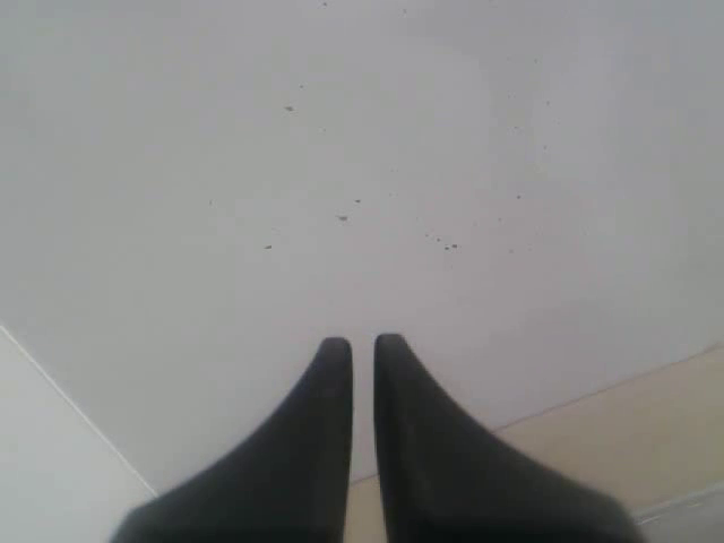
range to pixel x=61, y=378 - 70 centimeters
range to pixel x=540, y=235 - 67 centimeters
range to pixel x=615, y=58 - 59 centimeters
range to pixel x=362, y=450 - 80 centimeters
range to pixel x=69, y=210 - 61 centimeters
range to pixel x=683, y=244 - 69 centimeters
